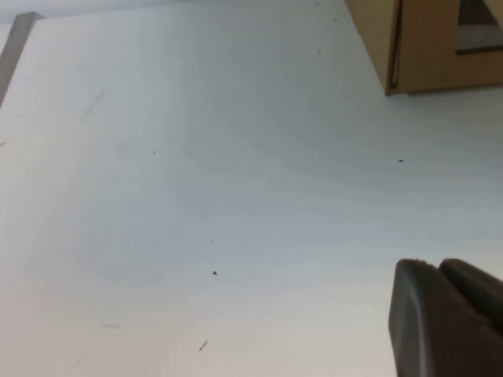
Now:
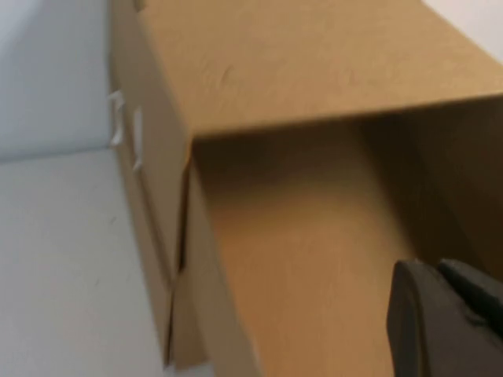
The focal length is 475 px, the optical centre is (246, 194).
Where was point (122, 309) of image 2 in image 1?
[343, 66]
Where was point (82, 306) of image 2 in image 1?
[303, 64]
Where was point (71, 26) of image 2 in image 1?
out of view
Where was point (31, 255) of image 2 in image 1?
[257, 37]
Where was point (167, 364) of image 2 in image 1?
[388, 93]
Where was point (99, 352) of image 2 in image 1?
[318, 89]
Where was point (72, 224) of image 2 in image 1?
[295, 20]
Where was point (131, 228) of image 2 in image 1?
[352, 21]
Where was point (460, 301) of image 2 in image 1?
on the gripper
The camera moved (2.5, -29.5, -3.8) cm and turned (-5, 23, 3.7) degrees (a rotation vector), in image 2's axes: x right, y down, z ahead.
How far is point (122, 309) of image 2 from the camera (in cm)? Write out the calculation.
Same point in image 1: (343, 66)
Lens distortion: small
Corrected for the turn = (343, 66) rotated by (5, -23, -3.7) degrees = (139, 19)
Disparity in y = 19 - 309 = -290 px
Pixels from centre = 19 - 194 = -175 px
Depth = (focal length · move down - pixels from centre · move ahead) / disparity = (475 · (-29.5) - (-175) · (-3.8)) / (-290) = (-14012.5 - 665) / (-290) = -14677.5 / (-290) = 50.6 cm
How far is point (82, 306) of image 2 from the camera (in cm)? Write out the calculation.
Same point in image 1: (303, 64)
Lens distortion: small
Corrected for the turn = (303, 64) rotated by (5, -23, -3.7) degrees = (96, 15)
Disparity in y = 15 - 306 = -291 px
Pixels from centre = 15 - 194 = -179 px
Depth = (focal length · move down - pixels from centre · move ahead) / disparity = (475 · (-29.5) - (-179) · (-3.8)) / (-291) = (-14012.5 - 680.2) / (-291) = -14692.7 / (-291) = 50.5 cm
